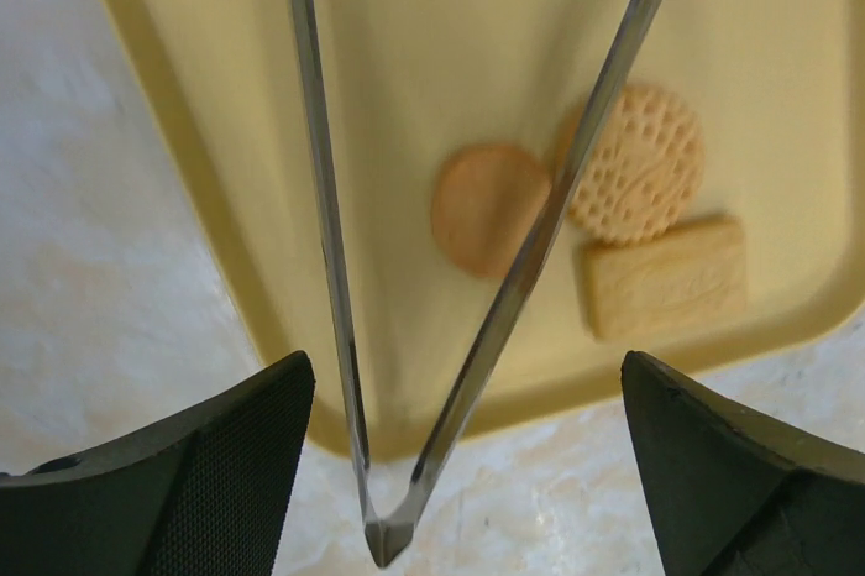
(1) To fix the centring error on the dotted round biscuit seen at column 641, row 176, should the camera be rotated left or right?
[A] left
[B] right
Solution: [B] right
(2) Plotting raw top-origin pixel (x, y) centers on a standard y-up chart, which point sits nearer the chart's bottom, the rectangular biscuit seen at column 667, row 283 or the dotted round biscuit seen at column 641, row 176?
[A] the rectangular biscuit
[B] the dotted round biscuit
Solution: [B] the dotted round biscuit
(3) If the camera had to dodge the dotted round biscuit seen at column 641, row 176, which way should it dodge, right or left?
[A] right
[B] left
Solution: [B] left
(4) To find the rectangular biscuit seen at column 667, row 283 in a copy of this photo rotated 180 degrees, should you look on the right or left?
[A] left
[B] right
Solution: [A] left
